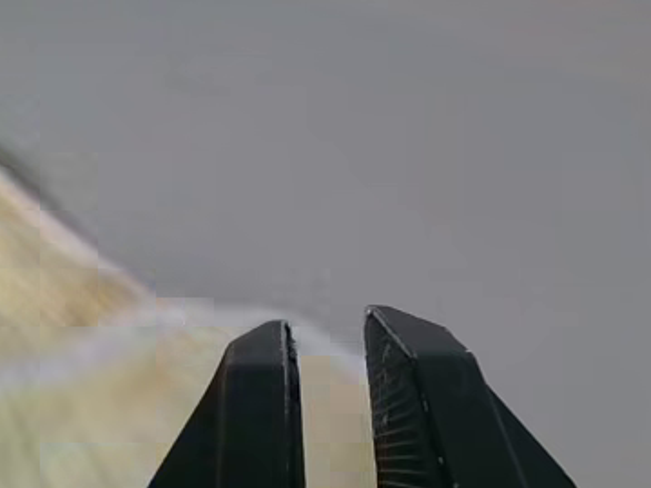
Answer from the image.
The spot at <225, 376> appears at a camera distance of 7.4 cm.
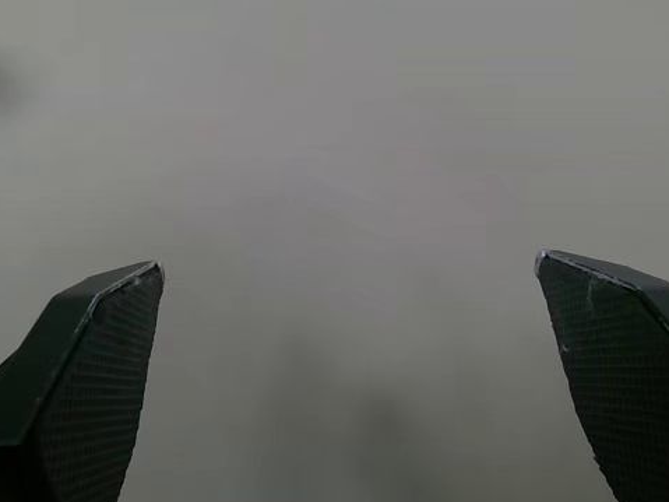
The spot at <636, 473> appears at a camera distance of 7.6 cm.
